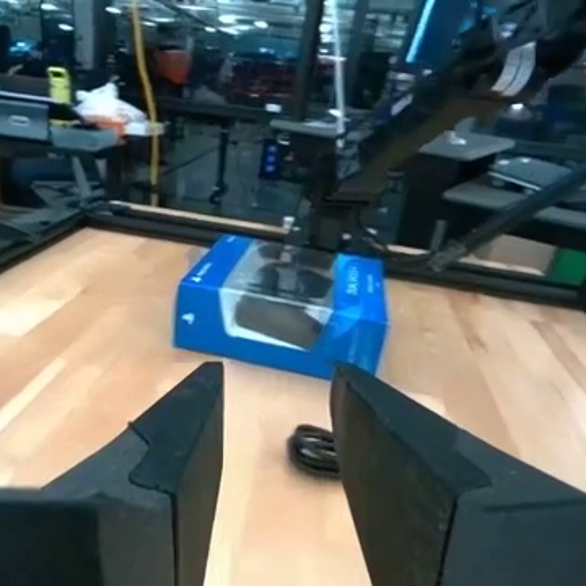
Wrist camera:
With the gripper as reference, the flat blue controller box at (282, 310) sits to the right.
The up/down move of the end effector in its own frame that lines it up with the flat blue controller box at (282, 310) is 110 mm down.
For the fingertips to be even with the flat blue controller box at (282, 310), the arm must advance 330 mm.
